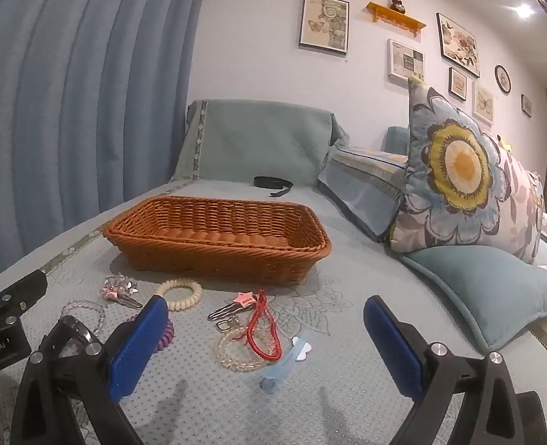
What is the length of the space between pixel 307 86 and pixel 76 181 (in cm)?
128.4

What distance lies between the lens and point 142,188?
89.3 cm

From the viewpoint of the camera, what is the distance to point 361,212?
647 millimetres

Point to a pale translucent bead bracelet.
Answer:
(238, 355)

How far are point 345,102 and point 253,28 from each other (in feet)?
2.48

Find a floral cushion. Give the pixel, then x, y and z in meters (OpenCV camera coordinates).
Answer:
(462, 172), at (0.368, -0.103, 0.350)

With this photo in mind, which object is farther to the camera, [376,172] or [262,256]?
[376,172]

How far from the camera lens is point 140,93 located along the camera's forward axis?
73.0cm

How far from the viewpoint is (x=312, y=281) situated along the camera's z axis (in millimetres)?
315

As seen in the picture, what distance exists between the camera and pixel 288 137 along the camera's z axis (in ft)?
3.89

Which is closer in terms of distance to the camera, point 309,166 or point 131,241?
point 131,241

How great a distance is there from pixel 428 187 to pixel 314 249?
29.8cm

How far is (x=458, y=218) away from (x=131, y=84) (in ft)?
3.56

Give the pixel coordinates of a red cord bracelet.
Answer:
[263, 330]

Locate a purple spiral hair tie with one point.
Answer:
(164, 336)

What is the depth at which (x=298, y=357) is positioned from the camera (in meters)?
0.18

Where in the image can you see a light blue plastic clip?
(284, 363)

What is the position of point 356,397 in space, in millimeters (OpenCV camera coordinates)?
(68, 139, 145)

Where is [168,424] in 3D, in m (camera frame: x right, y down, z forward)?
(-0.071, 0.138, 0.107)

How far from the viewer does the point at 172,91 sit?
1067 millimetres

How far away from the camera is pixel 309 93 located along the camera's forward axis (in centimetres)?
127.5

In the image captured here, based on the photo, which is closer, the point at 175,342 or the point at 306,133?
the point at 175,342
